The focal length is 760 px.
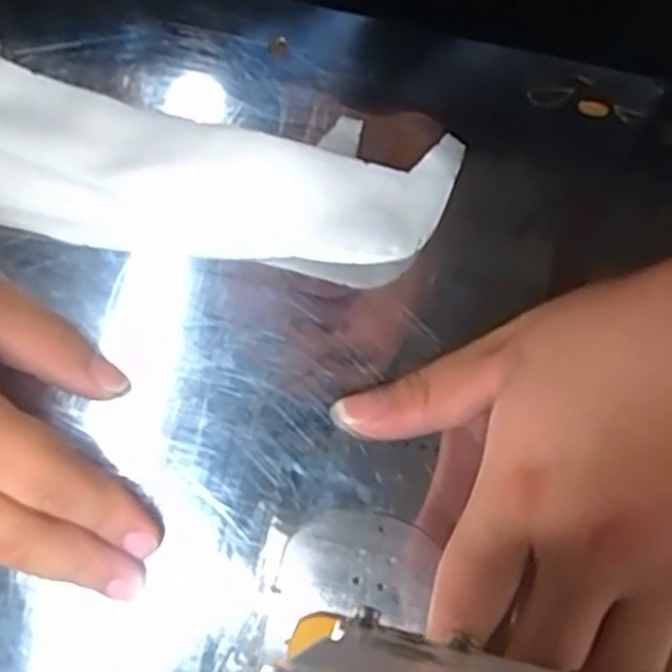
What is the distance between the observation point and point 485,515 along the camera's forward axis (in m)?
0.243

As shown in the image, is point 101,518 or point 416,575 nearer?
point 101,518

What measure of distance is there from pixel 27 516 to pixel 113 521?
0.099 ft

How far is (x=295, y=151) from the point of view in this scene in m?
0.286

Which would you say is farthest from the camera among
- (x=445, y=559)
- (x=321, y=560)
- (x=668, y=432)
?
(x=321, y=560)

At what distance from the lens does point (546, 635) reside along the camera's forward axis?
239 millimetres

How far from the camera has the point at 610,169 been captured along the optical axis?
0.477 meters

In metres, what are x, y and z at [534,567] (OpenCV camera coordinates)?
(0.060, 0.071, 0.236)

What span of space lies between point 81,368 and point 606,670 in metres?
0.198

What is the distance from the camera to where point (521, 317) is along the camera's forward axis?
266 millimetres

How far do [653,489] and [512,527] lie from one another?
0.041 metres

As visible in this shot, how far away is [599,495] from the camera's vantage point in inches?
8.99

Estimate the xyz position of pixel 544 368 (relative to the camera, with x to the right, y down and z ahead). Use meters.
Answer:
(0.064, 0.011, 0.245)

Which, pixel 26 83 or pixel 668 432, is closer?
pixel 668 432

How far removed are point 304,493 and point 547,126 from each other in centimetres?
30.1

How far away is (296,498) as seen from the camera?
0.915ft

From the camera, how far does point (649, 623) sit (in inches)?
9.34

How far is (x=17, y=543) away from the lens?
0.764 ft

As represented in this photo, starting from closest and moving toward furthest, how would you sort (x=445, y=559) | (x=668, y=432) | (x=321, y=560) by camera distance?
(x=668, y=432), (x=445, y=559), (x=321, y=560)

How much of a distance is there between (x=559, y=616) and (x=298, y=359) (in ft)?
0.405

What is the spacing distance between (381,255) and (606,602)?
0.133 metres

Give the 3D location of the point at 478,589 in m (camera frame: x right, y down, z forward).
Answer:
(0.043, 0.079, 0.239)

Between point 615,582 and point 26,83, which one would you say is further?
point 26,83
